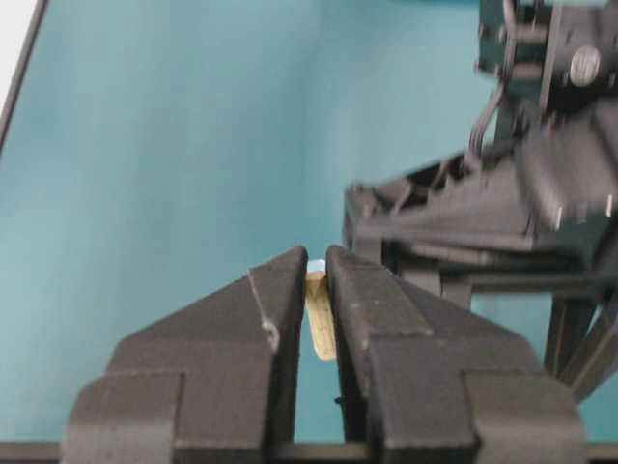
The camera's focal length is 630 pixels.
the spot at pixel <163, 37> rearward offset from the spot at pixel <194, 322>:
0.378 m
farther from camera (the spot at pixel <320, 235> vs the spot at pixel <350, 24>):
The spot at pixel <350, 24>
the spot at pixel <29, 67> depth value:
0.453 m
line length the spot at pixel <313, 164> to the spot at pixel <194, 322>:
0.340 m
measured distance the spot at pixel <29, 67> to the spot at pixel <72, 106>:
0.045 m
